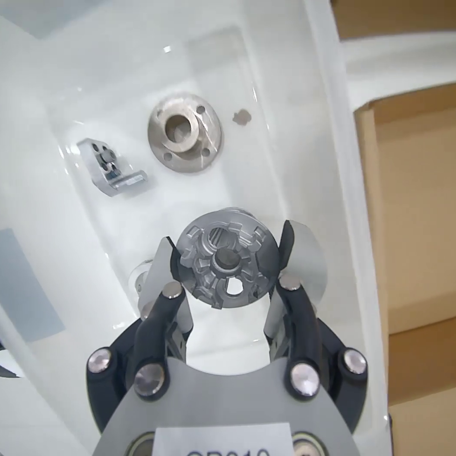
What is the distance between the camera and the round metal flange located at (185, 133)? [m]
0.159
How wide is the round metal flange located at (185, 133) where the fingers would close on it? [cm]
5.8
